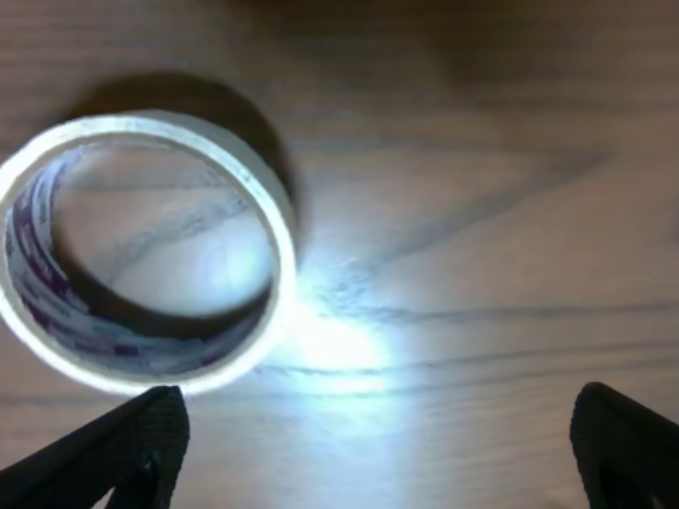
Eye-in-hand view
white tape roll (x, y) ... [99, 340]
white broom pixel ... Not in this picture
